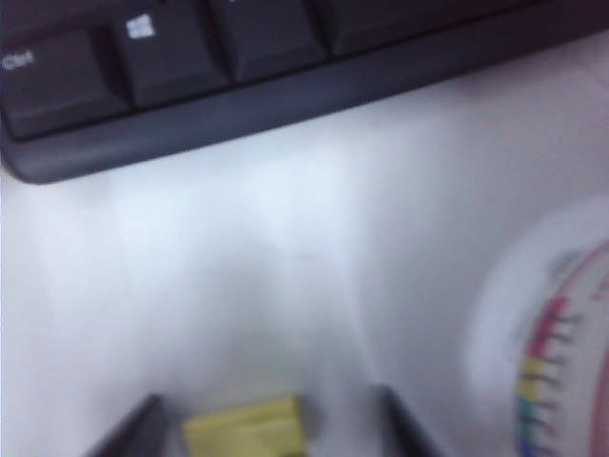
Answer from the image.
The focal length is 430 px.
Prompt: Give me the direct distance from the surface at (497,436) to the surface at (369,394).
Response: 31 mm.

Prompt: Depth to the surface at (393,268), please.
Response: 109 mm.

Prompt: Estimate how far the surface at (192,393) lies from the surface at (147,249) in the physical scene.
Response: 37 mm.

Prompt: Give me the depth of the surface at (407,230).
Response: 111 mm.

Prompt: Would you say the surface at (527,58) lies more than 270 mm from where the camera is?
Response: No.

Prompt: So how far away from us is the surface at (369,394) in this picture?
Response: 105 mm.

Prompt: Let me know the depth of the surface at (497,436).
Response: 103 mm.

Prompt: How far from the camera would you say the surface at (147,249) is?
Response: 109 mm.

